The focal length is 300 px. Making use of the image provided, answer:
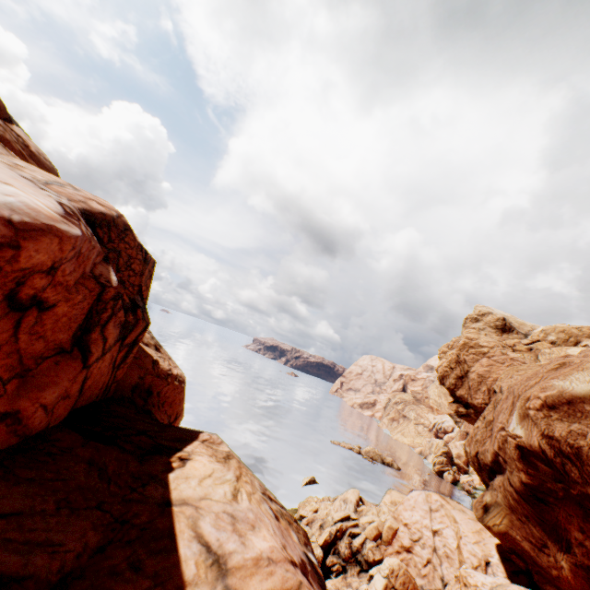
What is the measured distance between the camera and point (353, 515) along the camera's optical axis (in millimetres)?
32250

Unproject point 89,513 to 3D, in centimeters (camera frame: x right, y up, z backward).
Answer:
(-467, -497, -672)

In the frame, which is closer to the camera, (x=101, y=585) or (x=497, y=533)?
(x=101, y=585)

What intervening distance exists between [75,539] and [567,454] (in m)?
22.3

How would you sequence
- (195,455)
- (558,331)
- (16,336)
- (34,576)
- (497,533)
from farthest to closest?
(558,331) > (497,533) > (195,455) > (16,336) > (34,576)

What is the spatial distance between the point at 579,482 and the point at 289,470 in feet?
139

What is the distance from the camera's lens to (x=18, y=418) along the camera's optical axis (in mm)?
7391

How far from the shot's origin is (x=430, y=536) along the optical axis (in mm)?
27750

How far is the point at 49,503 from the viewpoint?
250 inches

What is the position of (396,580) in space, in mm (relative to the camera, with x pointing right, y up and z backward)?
(8207, -22986, -23766)

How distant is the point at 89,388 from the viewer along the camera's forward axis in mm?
10719

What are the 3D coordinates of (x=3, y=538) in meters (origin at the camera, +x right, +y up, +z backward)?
(-5.17, -4.32, -5.23)

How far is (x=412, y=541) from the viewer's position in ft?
93.5

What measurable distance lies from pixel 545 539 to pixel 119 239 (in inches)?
1160

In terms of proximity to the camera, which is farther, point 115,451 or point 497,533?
point 497,533

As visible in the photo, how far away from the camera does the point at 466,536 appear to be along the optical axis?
25406 mm

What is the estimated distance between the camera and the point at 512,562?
905 inches

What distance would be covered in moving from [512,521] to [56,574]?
26180 millimetres

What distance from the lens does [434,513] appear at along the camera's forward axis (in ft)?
93.9

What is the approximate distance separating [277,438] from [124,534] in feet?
204

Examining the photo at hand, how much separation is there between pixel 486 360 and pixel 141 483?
6024cm

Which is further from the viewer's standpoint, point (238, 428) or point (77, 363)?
point (238, 428)

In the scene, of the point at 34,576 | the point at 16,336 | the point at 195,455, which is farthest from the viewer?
the point at 195,455
